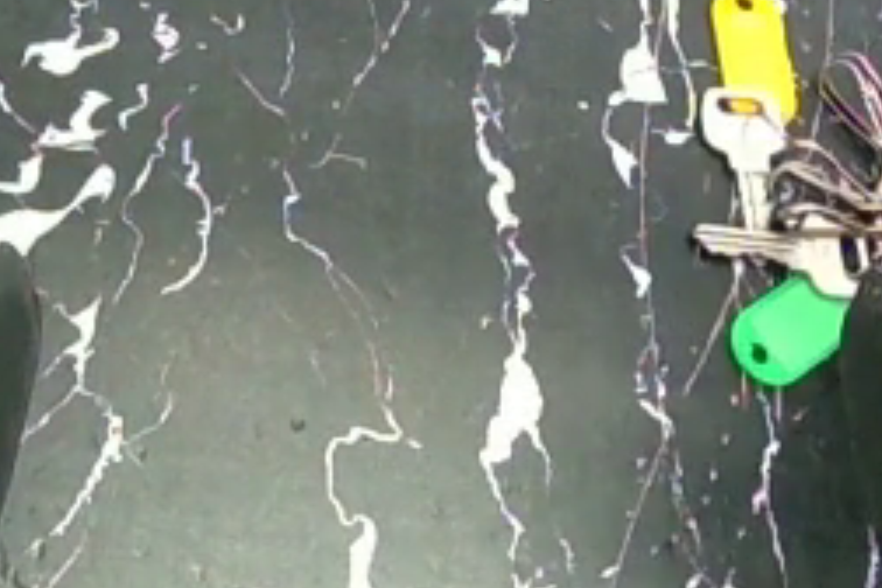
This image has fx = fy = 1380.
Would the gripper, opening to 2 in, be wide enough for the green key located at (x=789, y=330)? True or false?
True
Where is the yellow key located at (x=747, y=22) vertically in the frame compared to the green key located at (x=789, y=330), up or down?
up
